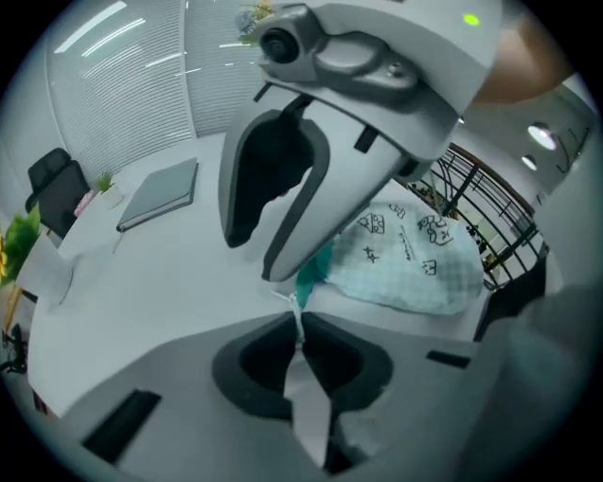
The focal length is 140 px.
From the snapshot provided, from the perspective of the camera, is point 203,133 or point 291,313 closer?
point 291,313

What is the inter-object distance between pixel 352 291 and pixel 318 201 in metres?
0.086

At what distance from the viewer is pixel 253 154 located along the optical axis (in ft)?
0.308

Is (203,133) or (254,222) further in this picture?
(203,133)

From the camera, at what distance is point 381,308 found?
11.4 centimetres

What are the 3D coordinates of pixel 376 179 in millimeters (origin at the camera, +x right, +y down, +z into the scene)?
(36, -30, 62)

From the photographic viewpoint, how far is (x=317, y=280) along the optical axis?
129mm

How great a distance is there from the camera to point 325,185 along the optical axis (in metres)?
0.071

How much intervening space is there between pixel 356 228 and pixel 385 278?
56 mm

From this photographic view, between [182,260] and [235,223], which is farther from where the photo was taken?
[182,260]

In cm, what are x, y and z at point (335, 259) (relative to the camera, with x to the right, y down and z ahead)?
(3.0, 1.7, 12.4)

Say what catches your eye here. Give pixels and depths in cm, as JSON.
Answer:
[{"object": "pouch", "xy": [415, 269], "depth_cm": 10.9}]

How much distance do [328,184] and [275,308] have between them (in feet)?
0.331

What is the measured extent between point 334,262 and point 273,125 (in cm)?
11.5

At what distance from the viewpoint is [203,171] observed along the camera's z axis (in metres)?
0.269

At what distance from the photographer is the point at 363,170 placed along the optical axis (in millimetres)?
61

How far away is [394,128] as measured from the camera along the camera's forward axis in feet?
0.156

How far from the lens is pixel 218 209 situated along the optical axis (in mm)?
185
